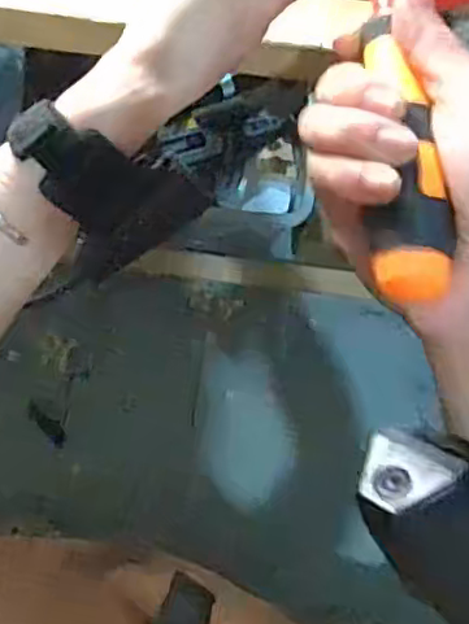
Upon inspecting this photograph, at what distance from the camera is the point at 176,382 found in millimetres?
976

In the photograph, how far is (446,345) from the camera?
25.8cm

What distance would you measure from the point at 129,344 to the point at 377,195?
2.494ft

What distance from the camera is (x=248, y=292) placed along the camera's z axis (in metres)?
0.990

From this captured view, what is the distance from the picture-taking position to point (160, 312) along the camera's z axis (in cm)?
98.3

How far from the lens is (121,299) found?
3.195 ft

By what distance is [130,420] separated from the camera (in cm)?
95.9

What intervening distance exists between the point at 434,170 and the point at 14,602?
478mm

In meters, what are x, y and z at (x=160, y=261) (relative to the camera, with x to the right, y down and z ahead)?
(-0.096, -0.068, 0.981)

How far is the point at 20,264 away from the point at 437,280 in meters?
0.177

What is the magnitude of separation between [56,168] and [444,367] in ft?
0.551

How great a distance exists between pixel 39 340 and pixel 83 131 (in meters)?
0.669

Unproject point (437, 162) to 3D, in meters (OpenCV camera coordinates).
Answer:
(0.065, -0.048, 0.240)

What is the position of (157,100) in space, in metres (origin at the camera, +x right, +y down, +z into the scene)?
(-0.032, -0.089, 0.307)

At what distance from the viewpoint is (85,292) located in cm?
95.6

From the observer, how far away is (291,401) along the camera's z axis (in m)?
0.970

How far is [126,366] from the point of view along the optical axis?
969 millimetres
